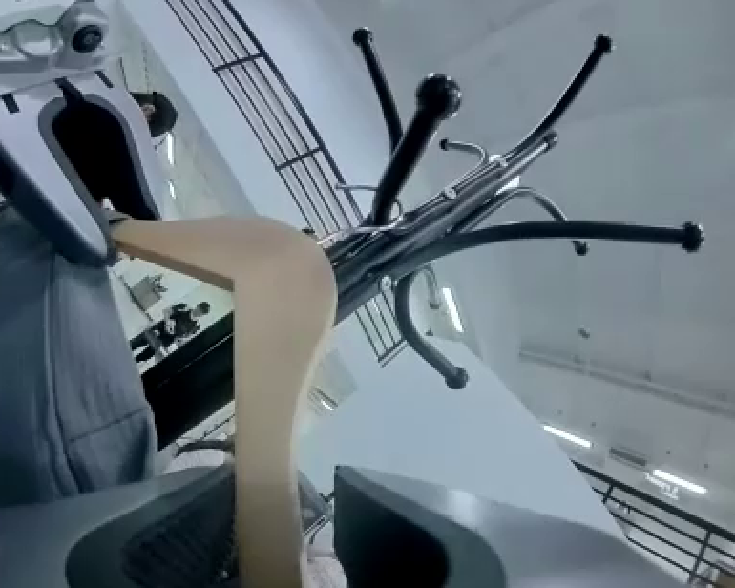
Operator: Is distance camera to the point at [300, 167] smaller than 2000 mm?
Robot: nope
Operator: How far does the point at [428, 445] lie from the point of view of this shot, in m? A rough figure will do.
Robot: Roughly 2.53 m from the viewpoint.
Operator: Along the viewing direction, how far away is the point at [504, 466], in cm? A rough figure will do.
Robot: I'd estimate 210 cm.
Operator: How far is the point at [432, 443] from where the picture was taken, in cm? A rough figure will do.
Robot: Around 255 cm.
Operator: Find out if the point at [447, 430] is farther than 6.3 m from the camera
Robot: nope
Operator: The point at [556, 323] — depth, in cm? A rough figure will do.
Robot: Its depth is about 479 cm.
